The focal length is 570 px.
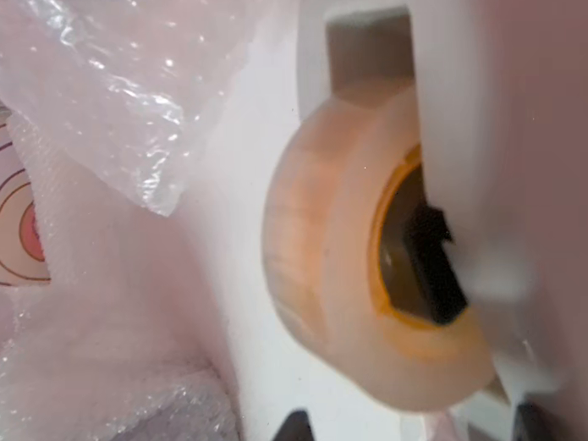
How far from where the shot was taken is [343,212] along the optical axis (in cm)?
8.8

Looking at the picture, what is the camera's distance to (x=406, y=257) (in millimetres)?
90

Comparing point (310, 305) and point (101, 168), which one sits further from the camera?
point (101, 168)

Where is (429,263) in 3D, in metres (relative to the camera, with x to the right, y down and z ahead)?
(0.022, 0.006, 0.090)

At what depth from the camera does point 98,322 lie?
1.159 feet

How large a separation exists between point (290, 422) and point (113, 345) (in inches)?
10.35

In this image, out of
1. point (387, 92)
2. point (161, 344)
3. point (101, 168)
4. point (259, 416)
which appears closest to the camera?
point (387, 92)

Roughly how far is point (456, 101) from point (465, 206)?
14 mm

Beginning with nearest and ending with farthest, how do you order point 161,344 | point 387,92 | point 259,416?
point 387,92
point 259,416
point 161,344

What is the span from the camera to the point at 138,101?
17.5 centimetres

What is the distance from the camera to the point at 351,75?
9.9cm

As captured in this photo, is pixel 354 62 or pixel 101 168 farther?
pixel 101 168

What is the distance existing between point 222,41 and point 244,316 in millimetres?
159

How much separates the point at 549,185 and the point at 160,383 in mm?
271

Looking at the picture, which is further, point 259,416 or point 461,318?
point 259,416

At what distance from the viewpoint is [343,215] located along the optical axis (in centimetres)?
8.8

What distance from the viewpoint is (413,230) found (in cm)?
8.9

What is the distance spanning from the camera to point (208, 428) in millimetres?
323

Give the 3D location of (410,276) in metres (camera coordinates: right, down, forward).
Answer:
(0.019, 0.008, 0.090)

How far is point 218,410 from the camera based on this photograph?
0.326 meters

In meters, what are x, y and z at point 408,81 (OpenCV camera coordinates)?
(0.019, -0.021, 0.090)

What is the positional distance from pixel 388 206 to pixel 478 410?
46 millimetres

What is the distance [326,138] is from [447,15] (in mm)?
28
